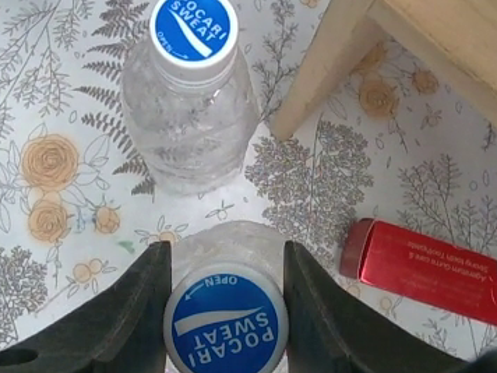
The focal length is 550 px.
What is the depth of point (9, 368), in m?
0.067
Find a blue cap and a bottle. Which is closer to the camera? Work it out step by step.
Blue cap: at (225, 312), depth ≈ 12.3 cm
Bottle: at (187, 95), depth ≈ 20.0 cm
Depths: 12.3 < 20.0
Closer: blue cap
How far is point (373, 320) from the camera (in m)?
0.091
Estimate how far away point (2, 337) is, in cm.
36.1
